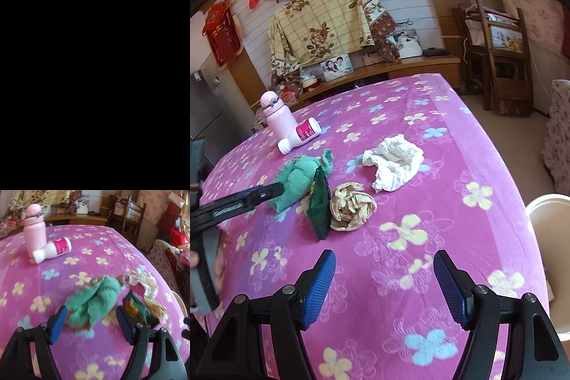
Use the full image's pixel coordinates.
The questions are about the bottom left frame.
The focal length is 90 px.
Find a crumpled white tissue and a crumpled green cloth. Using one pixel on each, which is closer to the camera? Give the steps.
Crumpled white tissue: pixel (145, 280), depth: about 21.5 cm
Crumpled green cloth: pixel (92, 298), depth: about 14.4 cm
Compare the depths: 14.4 < 21.5
Closer to the camera: crumpled green cloth
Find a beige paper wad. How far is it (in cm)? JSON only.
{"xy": [156, 308], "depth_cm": 13.8}
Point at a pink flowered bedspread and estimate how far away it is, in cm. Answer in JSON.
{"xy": [19, 272], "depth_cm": 19.3}
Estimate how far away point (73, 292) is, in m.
0.184
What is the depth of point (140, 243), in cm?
135.0
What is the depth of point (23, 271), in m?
0.196
